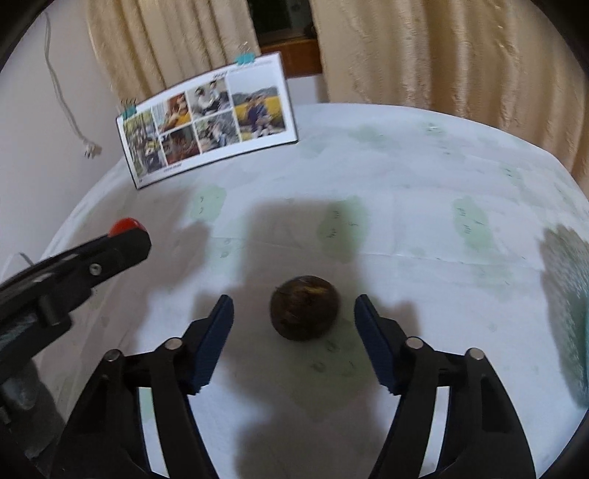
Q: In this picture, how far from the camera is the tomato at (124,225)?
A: 4.0 in.
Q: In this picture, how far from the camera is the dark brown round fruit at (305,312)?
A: 4.5 in.
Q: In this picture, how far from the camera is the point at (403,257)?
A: 6.0 in.
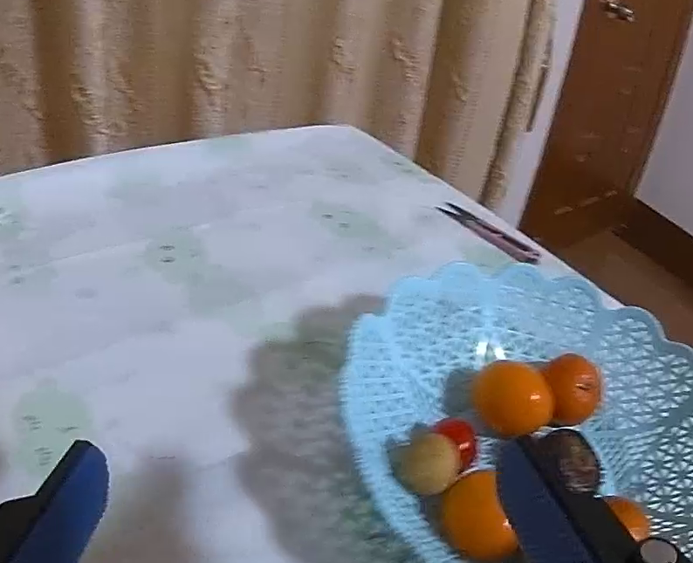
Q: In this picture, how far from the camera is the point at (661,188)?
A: 83.4 in.
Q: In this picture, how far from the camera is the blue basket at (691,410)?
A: 9.7 in.
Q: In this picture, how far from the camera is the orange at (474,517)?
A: 7.7 in.
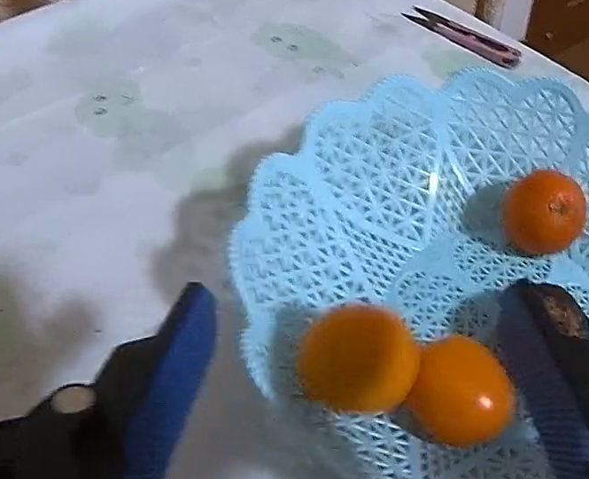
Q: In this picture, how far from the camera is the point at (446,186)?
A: 10.0 in.
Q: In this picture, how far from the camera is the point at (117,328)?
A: 8.9 in.
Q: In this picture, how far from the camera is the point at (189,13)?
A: 15.5 in.
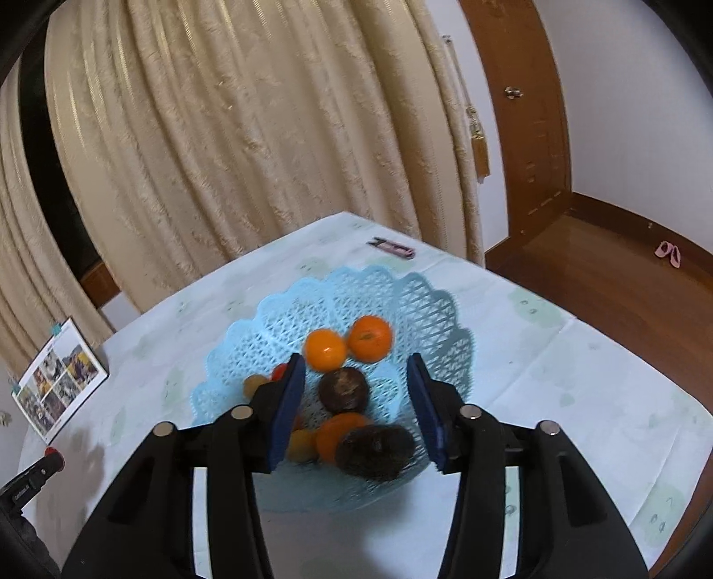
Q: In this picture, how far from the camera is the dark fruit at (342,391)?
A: 7.2 in.
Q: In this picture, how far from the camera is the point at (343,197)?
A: 31.0 in.
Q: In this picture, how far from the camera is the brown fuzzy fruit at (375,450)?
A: 3.9 in.
